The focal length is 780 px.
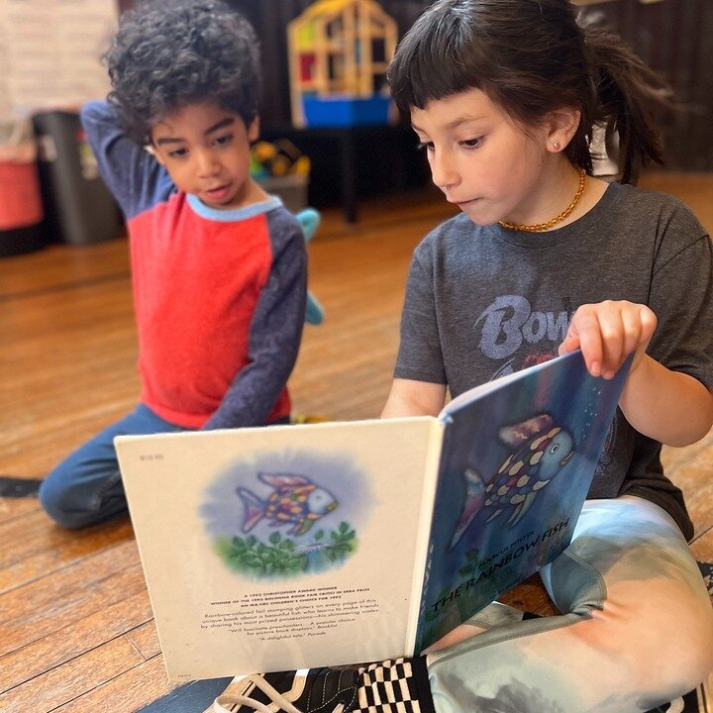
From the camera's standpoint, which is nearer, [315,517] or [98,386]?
[315,517]

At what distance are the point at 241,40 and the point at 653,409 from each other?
30.3 inches

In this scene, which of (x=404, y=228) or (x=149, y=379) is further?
(x=404, y=228)

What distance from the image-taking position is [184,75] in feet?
3.33

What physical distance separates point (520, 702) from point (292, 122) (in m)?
3.62

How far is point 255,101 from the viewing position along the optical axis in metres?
1.14

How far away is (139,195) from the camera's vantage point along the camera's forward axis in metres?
1.23

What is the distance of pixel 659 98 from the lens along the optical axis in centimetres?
88

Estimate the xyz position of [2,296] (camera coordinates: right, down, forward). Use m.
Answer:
(-1.12, -0.19, 2.48)

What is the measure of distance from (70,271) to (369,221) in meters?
1.41

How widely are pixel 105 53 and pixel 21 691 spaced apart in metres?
0.85

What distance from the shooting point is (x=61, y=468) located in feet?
3.75

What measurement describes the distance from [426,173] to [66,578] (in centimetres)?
389

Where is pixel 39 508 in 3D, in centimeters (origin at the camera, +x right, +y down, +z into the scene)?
(-48, 23, 118)

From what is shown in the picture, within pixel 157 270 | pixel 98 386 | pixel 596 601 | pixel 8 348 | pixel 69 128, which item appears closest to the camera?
pixel 596 601

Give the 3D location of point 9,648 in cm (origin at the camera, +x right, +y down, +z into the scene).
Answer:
(-38, 32, 87)

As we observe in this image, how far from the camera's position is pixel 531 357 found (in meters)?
0.83

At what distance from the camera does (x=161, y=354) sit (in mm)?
1155

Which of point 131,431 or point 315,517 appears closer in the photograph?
point 315,517

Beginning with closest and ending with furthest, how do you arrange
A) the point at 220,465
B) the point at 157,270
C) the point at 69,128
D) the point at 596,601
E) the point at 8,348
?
the point at 220,465 → the point at 596,601 → the point at 157,270 → the point at 8,348 → the point at 69,128

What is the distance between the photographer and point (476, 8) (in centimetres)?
72

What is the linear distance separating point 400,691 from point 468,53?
1.91 ft

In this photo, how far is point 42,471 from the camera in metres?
1.29
